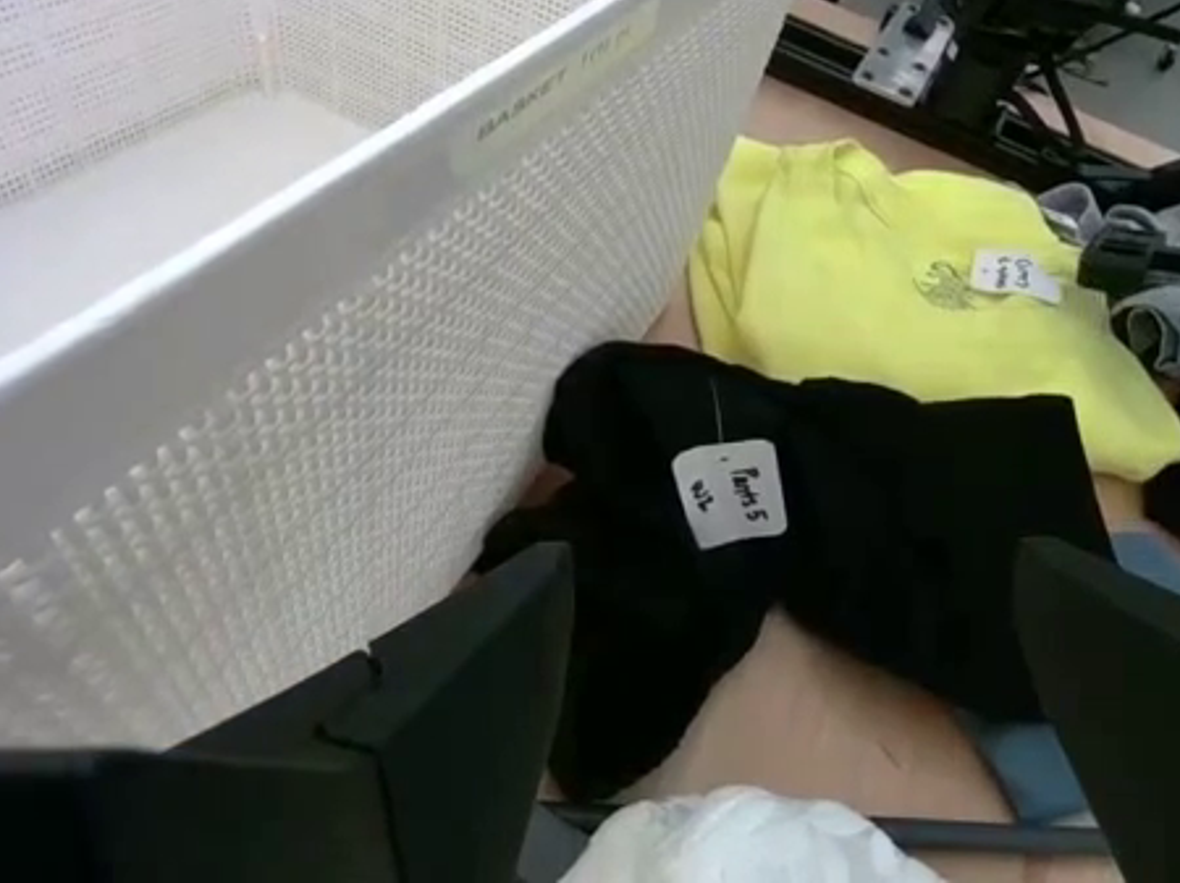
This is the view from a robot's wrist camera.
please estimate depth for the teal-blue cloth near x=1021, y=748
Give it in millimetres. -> Approximately 317 mm
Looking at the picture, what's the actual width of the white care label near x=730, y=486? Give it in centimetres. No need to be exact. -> Approximately 4 cm
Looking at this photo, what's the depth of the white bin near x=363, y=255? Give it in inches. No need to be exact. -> Approximately 5 in
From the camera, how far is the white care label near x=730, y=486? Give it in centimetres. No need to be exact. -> Approximately 31 cm
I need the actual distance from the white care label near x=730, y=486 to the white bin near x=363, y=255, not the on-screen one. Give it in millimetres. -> Approximately 195 mm
